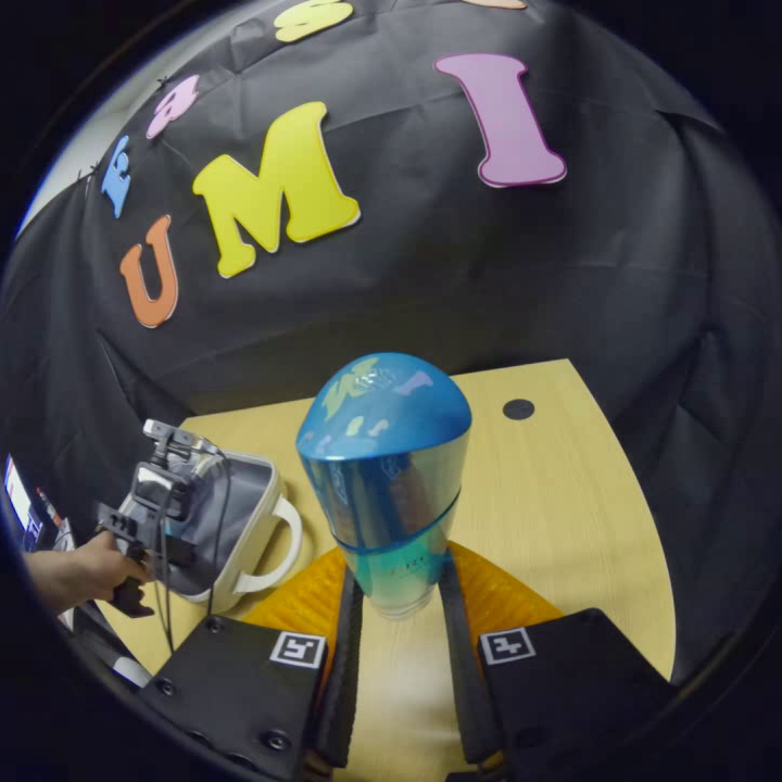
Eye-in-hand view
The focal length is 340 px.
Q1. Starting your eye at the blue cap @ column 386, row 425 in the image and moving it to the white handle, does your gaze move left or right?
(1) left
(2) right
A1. 1

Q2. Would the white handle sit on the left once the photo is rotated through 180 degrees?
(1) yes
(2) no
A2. 2

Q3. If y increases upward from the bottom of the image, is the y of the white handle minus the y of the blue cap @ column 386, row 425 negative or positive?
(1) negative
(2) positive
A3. 1

